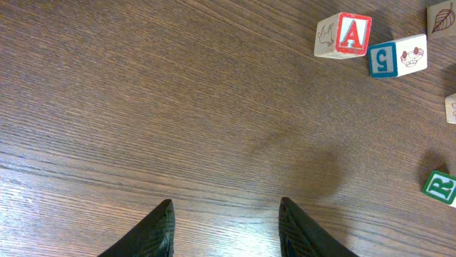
The lateral correction needed for the greenish-faced block is to the right.
From the viewpoint of this photo, the greenish-faced block is 25.2 cm away.
